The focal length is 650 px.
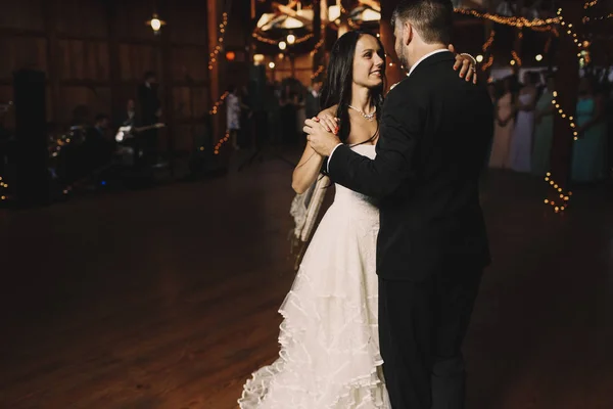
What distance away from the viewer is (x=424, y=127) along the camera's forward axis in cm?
159

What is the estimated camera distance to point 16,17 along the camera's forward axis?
9164mm

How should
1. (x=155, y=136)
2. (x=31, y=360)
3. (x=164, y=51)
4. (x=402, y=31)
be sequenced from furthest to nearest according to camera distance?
(x=164, y=51) > (x=155, y=136) > (x=31, y=360) > (x=402, y=31)

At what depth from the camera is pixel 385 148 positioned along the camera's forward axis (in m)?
1.59

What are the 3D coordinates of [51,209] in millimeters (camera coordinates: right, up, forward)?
(-2572, -46, 6605)

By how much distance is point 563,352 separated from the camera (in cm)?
306

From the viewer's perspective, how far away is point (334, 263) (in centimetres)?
210

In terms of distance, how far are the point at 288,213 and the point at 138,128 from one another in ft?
10.9

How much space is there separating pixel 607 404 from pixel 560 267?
2049 mm

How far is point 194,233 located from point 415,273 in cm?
398

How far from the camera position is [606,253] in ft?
16.0

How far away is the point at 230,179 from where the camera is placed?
877cm

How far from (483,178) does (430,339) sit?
15.6 ft

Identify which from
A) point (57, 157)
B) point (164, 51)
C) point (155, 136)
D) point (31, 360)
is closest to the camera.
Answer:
point (31, 360)

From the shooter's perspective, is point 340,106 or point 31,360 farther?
point 31,360

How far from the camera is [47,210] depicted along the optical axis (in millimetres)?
6547

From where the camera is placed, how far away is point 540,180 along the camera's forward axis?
28.7 feet

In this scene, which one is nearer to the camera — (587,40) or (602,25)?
(587,40)

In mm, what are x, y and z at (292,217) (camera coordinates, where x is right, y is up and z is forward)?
(-129, -120, 6133)

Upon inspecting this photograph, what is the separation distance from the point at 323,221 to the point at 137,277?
7.80 feet

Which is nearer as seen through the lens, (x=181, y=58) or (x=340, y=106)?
(x=340, y=106)

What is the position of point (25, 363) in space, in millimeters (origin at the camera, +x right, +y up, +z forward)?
(-1248, -704, 2902)

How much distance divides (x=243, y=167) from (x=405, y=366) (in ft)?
27.6
